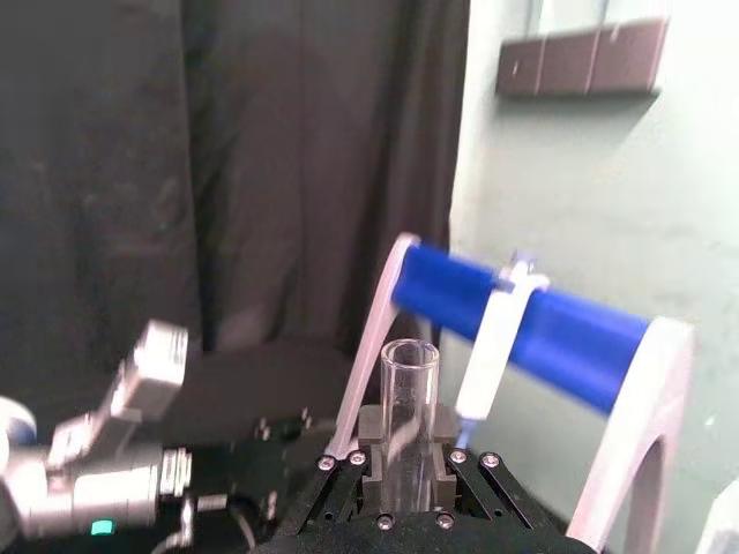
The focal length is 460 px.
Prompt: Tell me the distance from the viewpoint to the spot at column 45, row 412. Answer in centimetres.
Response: 62.8cm

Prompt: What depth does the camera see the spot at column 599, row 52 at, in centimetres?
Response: 64.3cm

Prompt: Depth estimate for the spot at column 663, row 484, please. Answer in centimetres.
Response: 34.7cm

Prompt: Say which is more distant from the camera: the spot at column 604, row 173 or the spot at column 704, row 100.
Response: the spot at column 604, row 173

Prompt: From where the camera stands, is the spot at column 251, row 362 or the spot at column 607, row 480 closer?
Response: the spot at column 607, row 480

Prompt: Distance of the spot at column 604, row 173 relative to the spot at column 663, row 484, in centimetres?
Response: 48.9cm

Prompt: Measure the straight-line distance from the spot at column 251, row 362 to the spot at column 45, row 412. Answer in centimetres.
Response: 29.2cm

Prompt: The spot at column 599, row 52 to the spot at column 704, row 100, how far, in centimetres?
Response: 15.3cm

